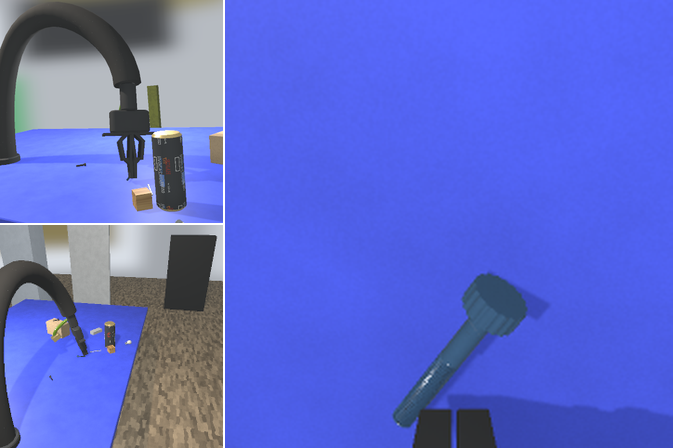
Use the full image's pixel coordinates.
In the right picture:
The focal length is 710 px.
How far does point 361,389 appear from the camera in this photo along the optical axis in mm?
158

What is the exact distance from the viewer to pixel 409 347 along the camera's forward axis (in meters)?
0.15

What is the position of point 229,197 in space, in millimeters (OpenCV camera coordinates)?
(-42, -5, 137)

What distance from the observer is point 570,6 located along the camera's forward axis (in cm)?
11.3

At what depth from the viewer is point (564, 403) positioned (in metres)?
0.15

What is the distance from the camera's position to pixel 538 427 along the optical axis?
0.16 meters

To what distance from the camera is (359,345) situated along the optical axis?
152mm

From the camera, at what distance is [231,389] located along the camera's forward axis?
0.532 feet

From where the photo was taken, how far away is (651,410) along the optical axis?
153mm
